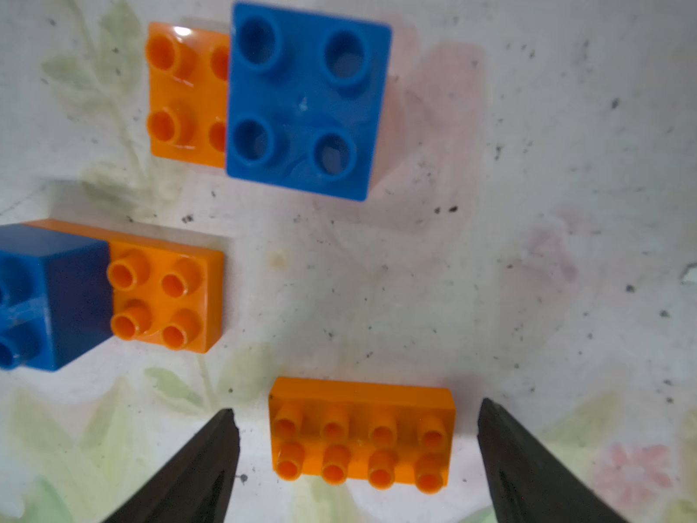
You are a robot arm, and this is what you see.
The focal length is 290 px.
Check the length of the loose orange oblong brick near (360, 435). around 6.1 cm
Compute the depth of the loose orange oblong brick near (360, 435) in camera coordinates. around 10.1 cm
